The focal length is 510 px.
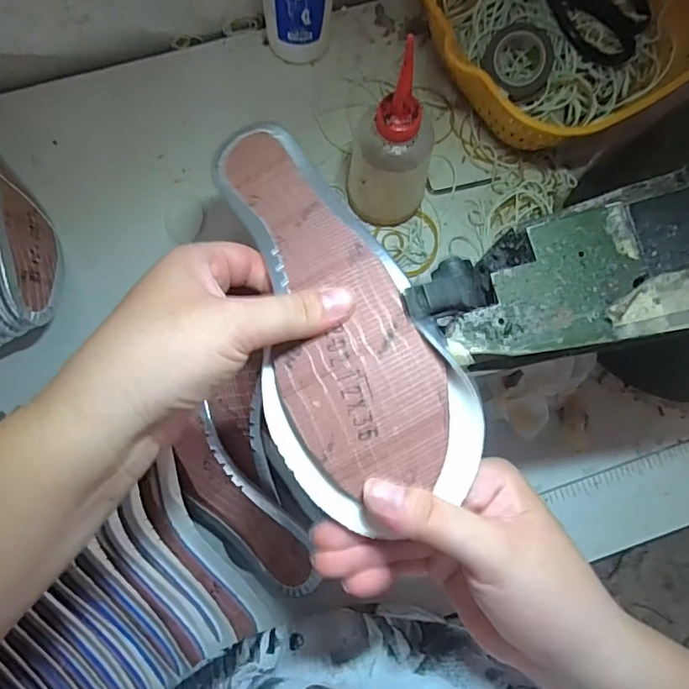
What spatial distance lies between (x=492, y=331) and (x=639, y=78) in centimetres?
34.7

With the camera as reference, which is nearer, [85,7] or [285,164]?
[285,164]

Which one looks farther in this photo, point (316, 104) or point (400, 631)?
point (316, 104)

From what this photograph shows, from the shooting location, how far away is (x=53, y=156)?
42.4cm

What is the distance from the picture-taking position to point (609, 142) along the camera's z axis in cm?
43.3

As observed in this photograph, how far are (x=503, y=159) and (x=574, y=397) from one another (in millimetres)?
213

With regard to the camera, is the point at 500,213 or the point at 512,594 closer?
the point at 512,594

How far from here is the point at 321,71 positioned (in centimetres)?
45.5

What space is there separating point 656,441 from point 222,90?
0.474 metres

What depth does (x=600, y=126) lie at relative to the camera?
1.225 feet

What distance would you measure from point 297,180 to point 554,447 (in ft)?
0.988

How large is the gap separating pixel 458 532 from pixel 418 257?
268 mm

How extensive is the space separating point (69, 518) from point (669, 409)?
1.487 ft

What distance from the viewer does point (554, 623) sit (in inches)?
8.20

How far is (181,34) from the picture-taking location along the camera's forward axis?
0.442m

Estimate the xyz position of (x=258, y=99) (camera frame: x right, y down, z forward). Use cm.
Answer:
(-7.5, -21.2, 44.6)

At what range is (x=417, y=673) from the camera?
29.7 cm

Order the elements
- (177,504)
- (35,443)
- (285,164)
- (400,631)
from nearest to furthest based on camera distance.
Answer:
1. (35,443)
2. (285,164)
3. (400,631)
4. (177,504)

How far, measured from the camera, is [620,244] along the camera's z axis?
25.8 centimetres

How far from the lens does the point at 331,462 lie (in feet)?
0.767

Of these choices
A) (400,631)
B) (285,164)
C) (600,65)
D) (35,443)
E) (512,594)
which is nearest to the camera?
(35,443)

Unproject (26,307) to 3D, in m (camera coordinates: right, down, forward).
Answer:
(-0.219, -0.026, 0.354)

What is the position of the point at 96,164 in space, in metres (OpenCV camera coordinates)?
(-0.207, -0.150, 0.428)
